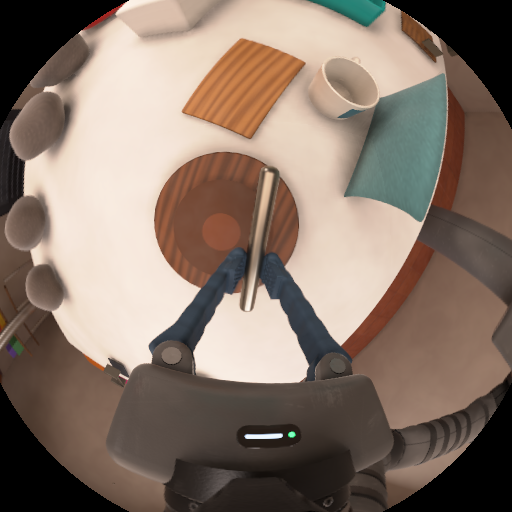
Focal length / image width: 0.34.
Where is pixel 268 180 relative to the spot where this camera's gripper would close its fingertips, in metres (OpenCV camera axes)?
(0.013, -0.070, -0.044)

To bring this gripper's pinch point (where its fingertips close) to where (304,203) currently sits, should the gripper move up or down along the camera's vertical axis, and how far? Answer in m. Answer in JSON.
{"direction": "up", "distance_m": 0.089}

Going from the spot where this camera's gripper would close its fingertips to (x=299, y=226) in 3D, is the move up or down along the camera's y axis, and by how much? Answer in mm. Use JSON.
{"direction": "up", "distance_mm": 55}

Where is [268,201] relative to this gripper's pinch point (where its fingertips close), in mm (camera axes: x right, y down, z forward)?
(13, -54, -36)

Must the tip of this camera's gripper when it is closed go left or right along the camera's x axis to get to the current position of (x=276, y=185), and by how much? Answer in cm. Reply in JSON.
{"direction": "right", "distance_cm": 2.0}

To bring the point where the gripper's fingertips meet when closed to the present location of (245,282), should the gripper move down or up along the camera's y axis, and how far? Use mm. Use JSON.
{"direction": "down", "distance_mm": 19}

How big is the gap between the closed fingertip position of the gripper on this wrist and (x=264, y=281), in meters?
0.02

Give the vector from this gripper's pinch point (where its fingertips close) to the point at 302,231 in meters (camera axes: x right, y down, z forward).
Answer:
(0.077, -0.048, 0.091)

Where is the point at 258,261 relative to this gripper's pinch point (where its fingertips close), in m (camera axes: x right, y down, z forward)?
(0.005, -0.003, -0.012)

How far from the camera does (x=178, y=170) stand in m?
0.21

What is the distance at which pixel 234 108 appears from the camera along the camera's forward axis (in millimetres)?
178

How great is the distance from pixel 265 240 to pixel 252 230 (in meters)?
0.01

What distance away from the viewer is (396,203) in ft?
0.43

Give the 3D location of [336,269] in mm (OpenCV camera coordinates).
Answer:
(152, 25, 300)

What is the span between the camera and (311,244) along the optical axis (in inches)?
10.93

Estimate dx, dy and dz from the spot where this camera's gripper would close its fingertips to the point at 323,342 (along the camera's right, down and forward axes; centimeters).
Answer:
(4.0, 4.0, -9.5)

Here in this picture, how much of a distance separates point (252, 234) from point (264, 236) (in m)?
0.01

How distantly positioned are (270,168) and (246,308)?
14.6 centimetres

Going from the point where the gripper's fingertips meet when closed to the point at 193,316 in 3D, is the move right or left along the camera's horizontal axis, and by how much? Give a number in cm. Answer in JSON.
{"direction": "left", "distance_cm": 3.2}

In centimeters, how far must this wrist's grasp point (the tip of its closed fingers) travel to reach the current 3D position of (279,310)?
19.8
